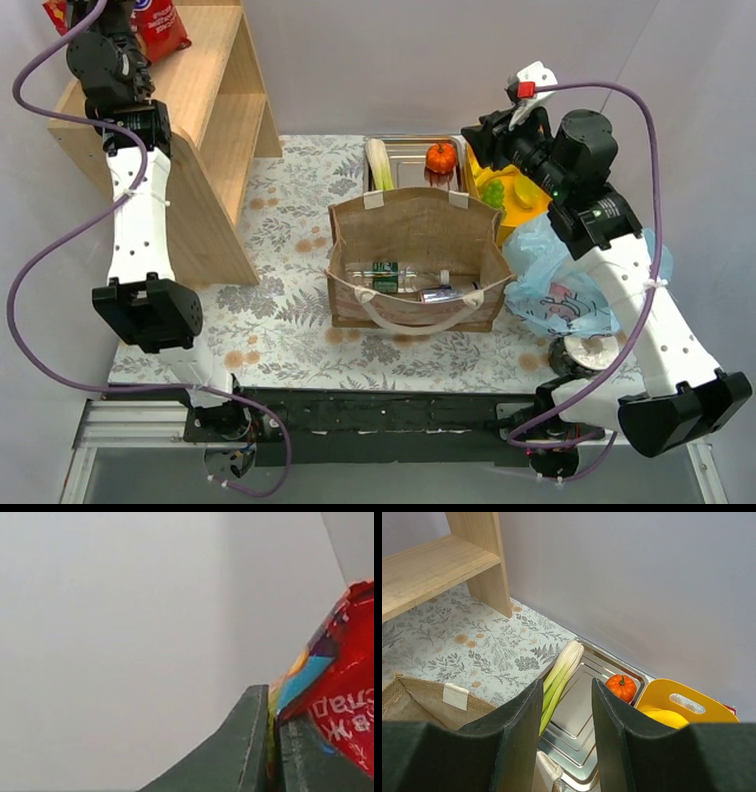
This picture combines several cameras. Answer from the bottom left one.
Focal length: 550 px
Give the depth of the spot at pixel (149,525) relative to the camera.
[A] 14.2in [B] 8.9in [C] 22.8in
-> A
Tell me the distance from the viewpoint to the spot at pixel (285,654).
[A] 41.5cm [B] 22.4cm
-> A
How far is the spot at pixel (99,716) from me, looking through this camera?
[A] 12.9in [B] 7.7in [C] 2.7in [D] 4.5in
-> A
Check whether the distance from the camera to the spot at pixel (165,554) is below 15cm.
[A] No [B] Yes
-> A
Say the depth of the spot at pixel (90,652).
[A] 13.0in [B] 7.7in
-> A
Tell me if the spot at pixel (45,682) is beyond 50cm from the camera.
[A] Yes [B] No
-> B
